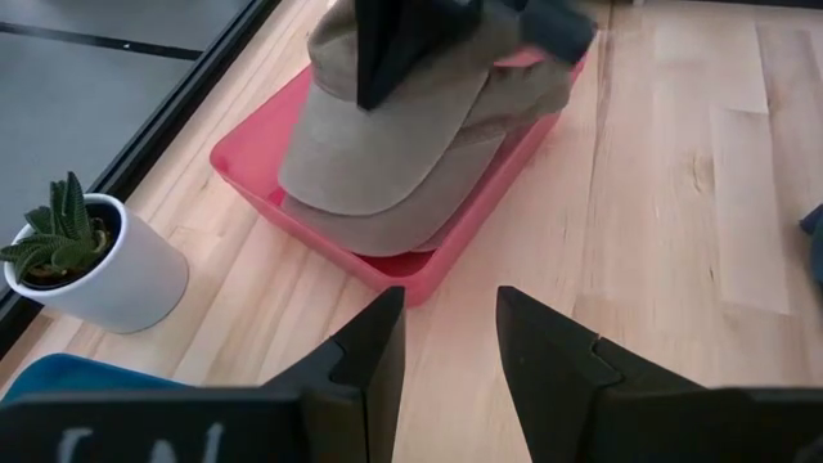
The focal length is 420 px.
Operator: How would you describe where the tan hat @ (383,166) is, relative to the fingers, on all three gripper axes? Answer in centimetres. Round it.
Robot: left 3 cm, up 0 cm, forward 17 cm
